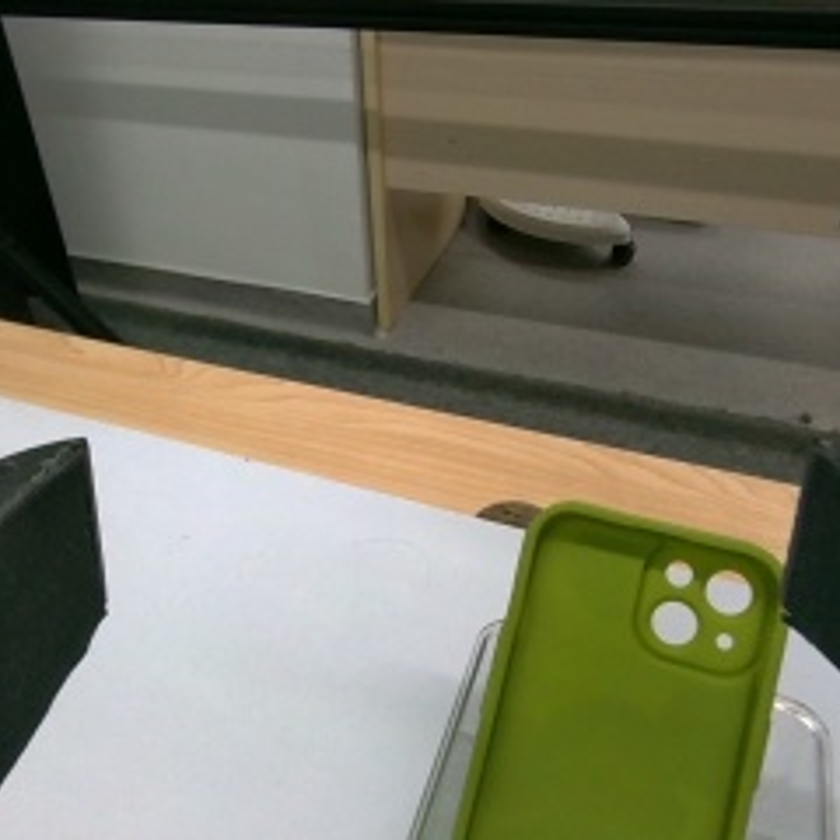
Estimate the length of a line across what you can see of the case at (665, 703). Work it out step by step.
Physical span ~ 7.6 cm
Opposite edges: (495, 665), (768, 727)
Span in pixels = sqrt((768 - 495)**2 + (727 - 665)**2) = 280 px
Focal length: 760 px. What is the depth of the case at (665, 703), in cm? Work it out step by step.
Depth = focal length * physical span / span in pixels = 760 * 7.6 / 280 = 20.6 cm
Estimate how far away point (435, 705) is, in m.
0.30
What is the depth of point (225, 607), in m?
0.34
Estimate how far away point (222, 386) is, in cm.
50.5
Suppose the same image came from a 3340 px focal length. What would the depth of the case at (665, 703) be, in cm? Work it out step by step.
Depth = focal length * physical span / span in pixels = 3340 * 7.6 / 280 = 90.7 cm
